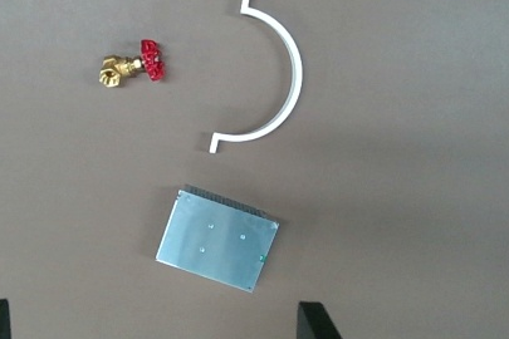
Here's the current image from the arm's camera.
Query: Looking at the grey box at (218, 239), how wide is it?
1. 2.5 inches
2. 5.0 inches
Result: 2
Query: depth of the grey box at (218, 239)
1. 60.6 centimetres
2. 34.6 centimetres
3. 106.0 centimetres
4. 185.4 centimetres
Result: 1
